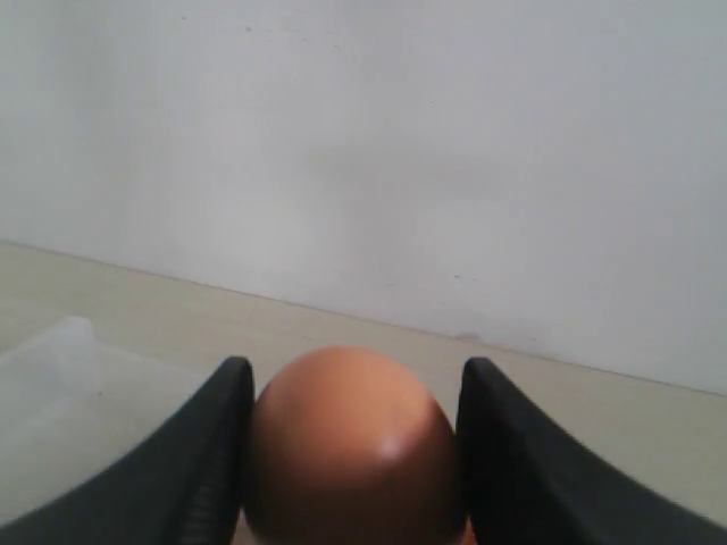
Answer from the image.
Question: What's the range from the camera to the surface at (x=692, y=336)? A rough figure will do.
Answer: 44 centimeters.

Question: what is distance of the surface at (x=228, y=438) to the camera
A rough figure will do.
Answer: 10 centimeters.

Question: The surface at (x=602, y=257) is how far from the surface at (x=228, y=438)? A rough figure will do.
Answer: 41 centimeters.

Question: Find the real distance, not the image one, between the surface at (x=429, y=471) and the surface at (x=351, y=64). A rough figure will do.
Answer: 43 centimeters.

